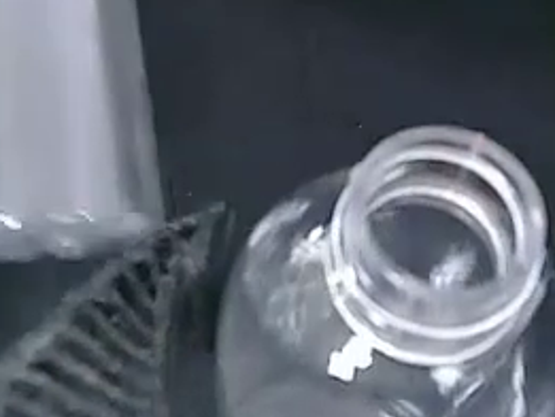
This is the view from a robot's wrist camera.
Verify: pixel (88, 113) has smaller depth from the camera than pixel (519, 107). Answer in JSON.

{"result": true}

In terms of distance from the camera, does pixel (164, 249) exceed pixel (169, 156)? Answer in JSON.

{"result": false}

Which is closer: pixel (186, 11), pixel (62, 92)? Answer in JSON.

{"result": "pixel (62, 92)"}

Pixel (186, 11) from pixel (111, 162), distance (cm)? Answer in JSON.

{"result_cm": 5.3}

